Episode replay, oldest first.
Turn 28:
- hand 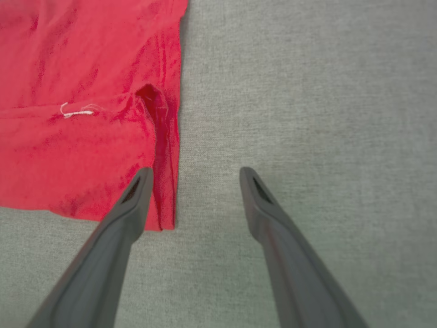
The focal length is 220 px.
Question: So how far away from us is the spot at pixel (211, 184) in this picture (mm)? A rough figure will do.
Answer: 153 millimetres.

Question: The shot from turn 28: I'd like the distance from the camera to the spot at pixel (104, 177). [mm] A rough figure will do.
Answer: 155 millimetres.

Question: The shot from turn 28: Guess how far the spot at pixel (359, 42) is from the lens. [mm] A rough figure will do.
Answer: 162 millimetres.

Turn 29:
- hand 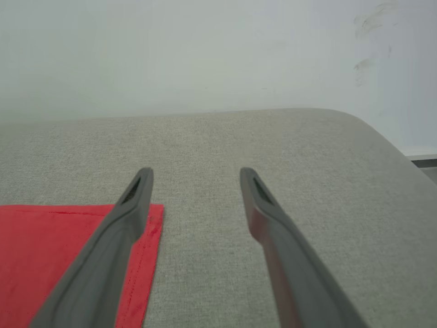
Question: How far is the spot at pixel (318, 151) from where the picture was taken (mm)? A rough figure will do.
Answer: 318 millimetres.

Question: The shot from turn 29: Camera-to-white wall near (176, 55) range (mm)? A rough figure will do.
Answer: 475 millimetres.

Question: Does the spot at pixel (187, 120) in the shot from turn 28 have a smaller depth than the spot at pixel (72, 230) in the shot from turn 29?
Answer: Yes.

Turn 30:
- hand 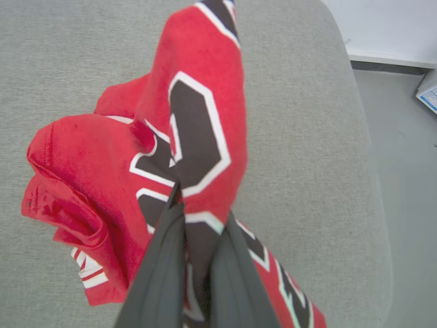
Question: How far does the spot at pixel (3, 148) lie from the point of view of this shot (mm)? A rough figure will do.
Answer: 198 millimetres.

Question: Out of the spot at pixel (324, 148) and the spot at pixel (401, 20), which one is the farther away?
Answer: The spot at pixel (401, 20).

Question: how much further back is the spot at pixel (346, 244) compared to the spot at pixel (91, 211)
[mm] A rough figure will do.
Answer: 109 millimetres.

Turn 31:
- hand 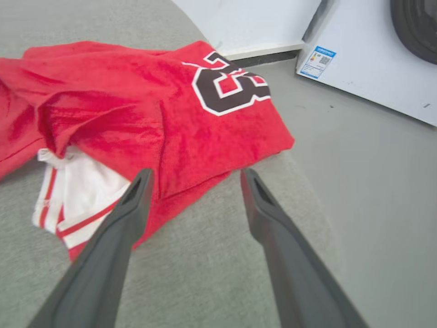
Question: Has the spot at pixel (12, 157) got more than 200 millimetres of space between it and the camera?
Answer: No.

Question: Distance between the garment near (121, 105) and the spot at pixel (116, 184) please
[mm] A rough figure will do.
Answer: 59 millimetres.

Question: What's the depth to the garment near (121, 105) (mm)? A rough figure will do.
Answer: 159 millimetres.

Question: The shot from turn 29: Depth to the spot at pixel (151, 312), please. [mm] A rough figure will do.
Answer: 162 millimetres.

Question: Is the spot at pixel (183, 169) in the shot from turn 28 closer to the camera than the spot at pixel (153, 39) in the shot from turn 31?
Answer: Yes.

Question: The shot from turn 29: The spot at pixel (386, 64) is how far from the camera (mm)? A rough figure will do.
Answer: 543 millimetres.

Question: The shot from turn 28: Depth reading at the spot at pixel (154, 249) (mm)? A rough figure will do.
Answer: 152 millimetres.

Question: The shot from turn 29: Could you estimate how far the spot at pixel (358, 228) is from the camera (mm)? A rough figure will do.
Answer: 230 millimetres.

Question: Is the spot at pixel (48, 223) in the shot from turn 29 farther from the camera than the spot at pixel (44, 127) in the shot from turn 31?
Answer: Yes.

